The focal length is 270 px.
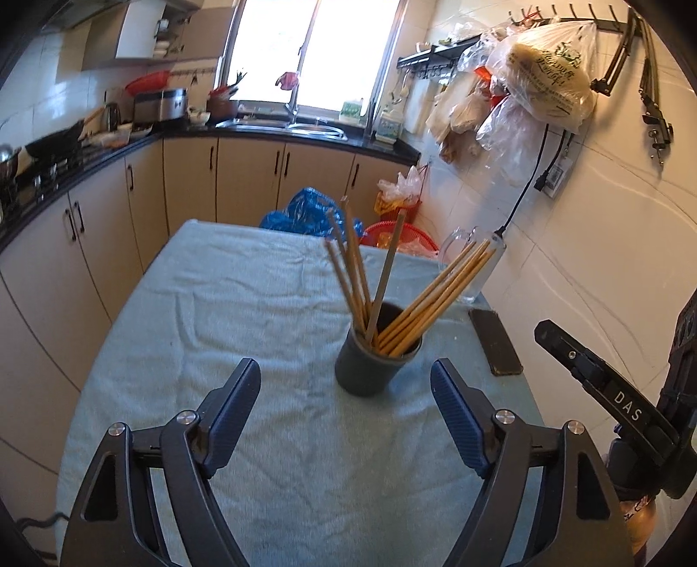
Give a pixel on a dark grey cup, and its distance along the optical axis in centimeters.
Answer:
[375, 364], 27.5 centimeters

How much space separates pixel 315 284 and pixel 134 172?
1186mm

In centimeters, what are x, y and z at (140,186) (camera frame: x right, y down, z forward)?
(-104.1, -52.3, 97.7)

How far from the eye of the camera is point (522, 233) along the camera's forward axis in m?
0.603

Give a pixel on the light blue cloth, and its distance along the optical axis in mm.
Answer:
[244, 314], 378 mm

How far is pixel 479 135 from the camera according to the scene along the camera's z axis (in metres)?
0.585

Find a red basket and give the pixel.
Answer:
(406, 236)

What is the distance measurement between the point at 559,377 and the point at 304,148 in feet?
4.601

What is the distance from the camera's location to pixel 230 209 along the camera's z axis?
55.19 inches

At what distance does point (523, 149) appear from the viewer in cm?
52.7

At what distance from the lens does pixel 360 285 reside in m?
0.267

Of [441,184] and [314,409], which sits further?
[441,184]

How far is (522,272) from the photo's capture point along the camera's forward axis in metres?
0.601

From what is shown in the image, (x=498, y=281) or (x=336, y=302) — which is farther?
(x=498, y=281)

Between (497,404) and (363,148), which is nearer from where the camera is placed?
(497,404)

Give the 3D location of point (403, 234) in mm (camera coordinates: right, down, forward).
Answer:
(220, -218, 1011)

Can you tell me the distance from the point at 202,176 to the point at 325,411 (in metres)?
1.451

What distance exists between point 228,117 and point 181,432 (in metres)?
1.836

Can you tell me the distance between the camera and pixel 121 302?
98.8cm

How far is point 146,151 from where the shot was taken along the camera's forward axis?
928 millimetres
